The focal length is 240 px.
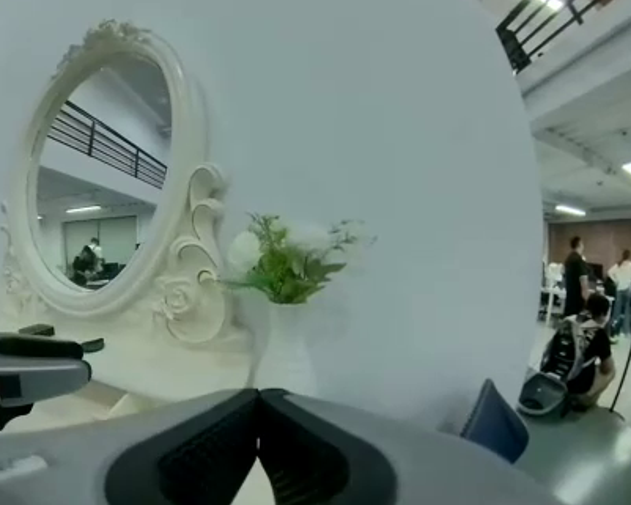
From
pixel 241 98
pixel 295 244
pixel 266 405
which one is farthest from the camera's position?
pixel 241 98

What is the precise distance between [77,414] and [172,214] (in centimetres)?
39.9

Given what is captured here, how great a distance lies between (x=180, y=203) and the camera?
349 mm

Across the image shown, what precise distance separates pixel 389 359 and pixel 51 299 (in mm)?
729

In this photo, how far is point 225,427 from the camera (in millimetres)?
67

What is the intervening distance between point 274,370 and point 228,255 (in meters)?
0.17

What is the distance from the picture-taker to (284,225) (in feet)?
1.09

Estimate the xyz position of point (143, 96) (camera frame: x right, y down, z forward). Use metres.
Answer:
(-0.346, -0.349, 0.378)

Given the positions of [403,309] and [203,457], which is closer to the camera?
[203,457]

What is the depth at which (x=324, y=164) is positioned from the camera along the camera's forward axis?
0.41 metres

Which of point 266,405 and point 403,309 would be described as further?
point 403,309

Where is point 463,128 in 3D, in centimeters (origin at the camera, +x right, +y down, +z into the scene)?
(31.5, -25.6, 45.2)

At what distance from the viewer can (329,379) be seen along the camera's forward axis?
1.397ft

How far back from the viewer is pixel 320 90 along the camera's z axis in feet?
1.34

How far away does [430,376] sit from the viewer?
1.484 feet

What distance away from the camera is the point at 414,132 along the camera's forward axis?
434 millimetres

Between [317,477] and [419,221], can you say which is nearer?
[317,477]

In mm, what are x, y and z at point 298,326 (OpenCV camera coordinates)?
(-22, 102, 319)

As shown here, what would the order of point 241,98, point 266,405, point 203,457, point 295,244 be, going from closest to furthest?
point 203,457 → point 266,405 → point 295,244 → point 241,98

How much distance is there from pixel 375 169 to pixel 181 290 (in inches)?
15.60

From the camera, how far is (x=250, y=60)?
38.6 centimetres

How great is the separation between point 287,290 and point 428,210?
0.31 metres

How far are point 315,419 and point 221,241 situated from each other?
35.1cm
